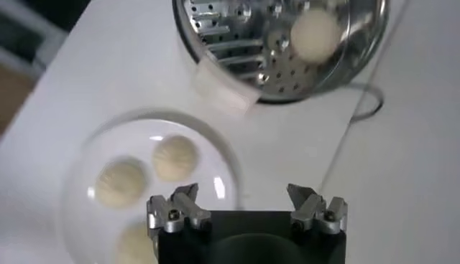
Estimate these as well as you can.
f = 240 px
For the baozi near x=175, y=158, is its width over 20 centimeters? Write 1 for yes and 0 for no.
0
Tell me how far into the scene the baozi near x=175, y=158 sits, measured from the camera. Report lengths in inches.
16 inches
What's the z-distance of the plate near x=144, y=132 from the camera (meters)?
0.41 meters
